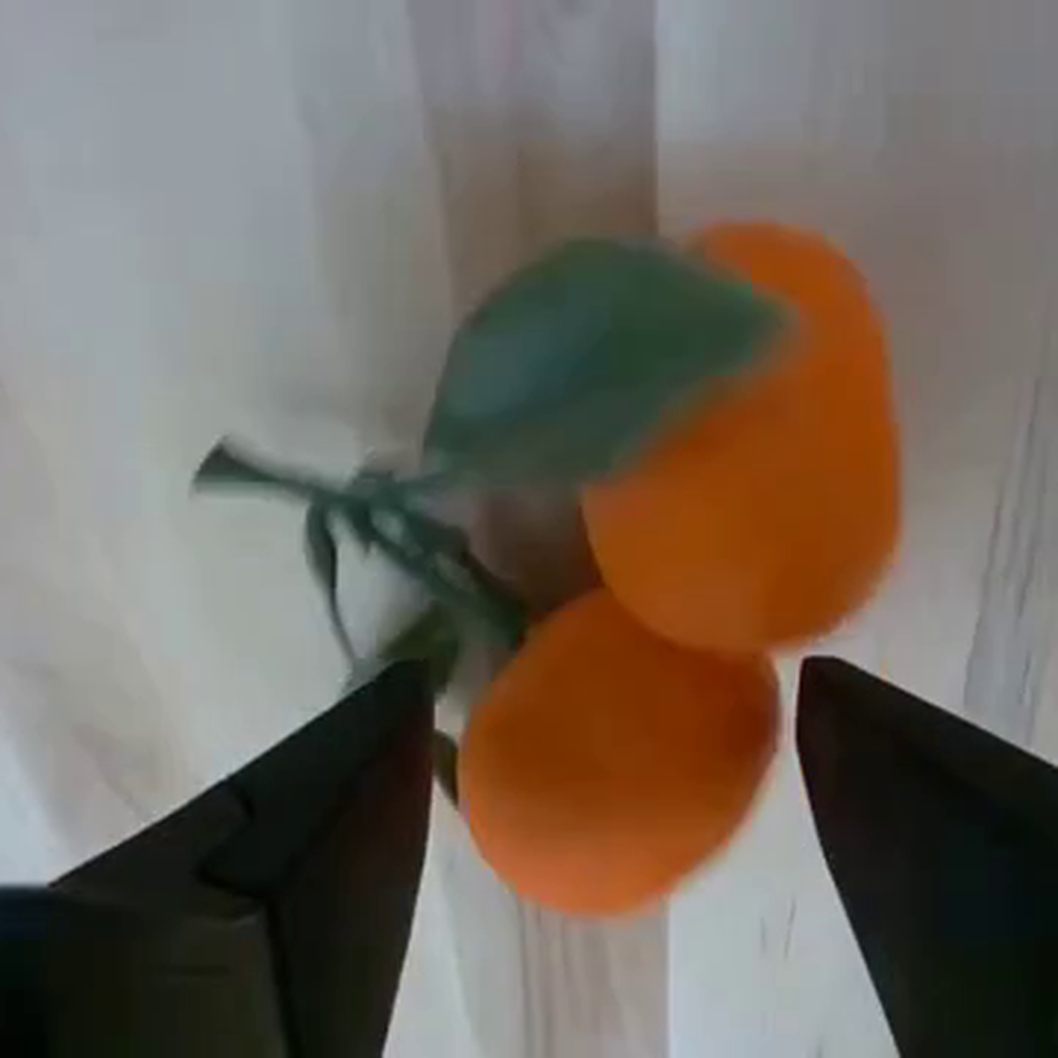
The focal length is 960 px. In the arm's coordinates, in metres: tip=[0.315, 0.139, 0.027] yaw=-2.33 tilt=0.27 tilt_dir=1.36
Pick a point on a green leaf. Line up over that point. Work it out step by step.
Green leaf: pixel (598, 342)
Spot straight below the gripper: (618, 687)
Offset right in the image ≈ -0.005 m
Offset up in the image ≈ 0.038 m
Image right, in the arm's axes = (cos(yaw), sin(yaw)) = (cos(-2.33), sin(-2.33)) = (-0.688, -0.725)
Image up, in the arm's axes = (-sin(yaw), cos(yaw)) = (0.725, -0.688)
Move = offset right * image right + offset up * image up = -0.005 * (-0.688, -0.725) + 0.038 * (0.725, -0.688) = (0.031, -0.023) m
Target = tip + move = (0.315, 0.139) + (0.031, -0.023) = (0.346, 0.116) m
Distance to move = sqrt(0.031^2 + (-0.023)^2) = 0.039 m
Already lined up (within 0.02 m)? 0.039 >= 0.02, so no
